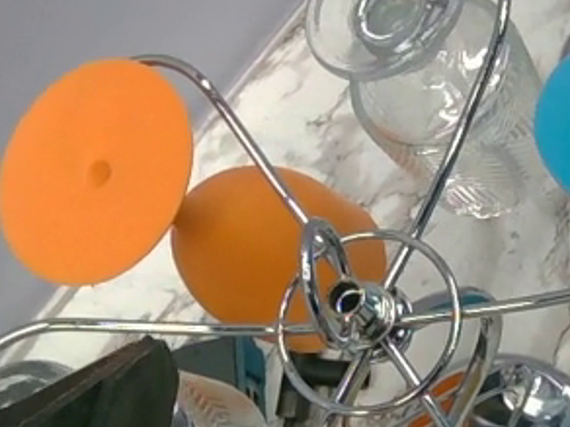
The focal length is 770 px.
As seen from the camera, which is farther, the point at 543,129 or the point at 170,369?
the point at 543,129

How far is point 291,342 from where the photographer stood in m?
0.255

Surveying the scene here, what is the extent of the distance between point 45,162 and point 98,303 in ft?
1.354

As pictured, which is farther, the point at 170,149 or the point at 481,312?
the point at 170,149

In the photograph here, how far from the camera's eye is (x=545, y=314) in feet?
1.699

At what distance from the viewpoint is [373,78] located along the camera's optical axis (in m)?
0.255

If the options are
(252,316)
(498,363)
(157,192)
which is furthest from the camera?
(498,363)

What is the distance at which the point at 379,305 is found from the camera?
21.6 centimetres

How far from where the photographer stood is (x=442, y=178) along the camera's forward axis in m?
0.233

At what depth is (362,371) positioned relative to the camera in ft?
0.733

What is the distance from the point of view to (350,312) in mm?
206

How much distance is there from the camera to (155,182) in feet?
0.811

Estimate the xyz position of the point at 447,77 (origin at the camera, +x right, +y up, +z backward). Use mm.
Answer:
(56, 47, -262)

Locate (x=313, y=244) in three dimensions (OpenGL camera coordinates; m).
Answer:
(0.008, -0.008, -0.197)

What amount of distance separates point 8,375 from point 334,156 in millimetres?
435

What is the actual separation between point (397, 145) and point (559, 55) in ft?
1.239

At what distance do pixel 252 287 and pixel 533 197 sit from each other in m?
0.316

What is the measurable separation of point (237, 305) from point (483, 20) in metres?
0.153

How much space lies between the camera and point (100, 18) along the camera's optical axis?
0.601m

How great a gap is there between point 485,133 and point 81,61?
1.344ft

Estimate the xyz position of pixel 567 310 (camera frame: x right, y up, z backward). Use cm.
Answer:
(19.8, -6.8, -51.3)

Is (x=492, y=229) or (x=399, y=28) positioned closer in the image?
(x=399, y=28)

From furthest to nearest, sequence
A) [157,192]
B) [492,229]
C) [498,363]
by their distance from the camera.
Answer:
[492,229], [498,363], [157,192]
